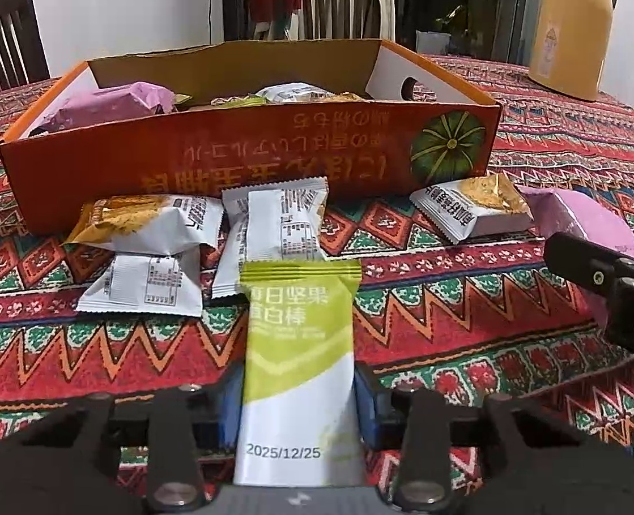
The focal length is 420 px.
Along the viewing direction, how far away is the green-and-white snack bar at column 298, row 342? Use a full sentence. -> The distance between the camera and the green-and-white snack bar at column 298, row 342 comes out to 15.3 centimetres.
Along the viewing direction, how far away is the orange cardboard box at column 250, row 161? Use a full sentence. -> The distance between the camera and the orange cardboard box at column 250, row 161 comes out to 24.4 centimetres.
Along the viewing direction, how far away is the pink packet at column 109, row 107? Use a full sentence. -> The distance between the camera and the pink packet at column 109, row 107 comes out to 22.8 centimetres.
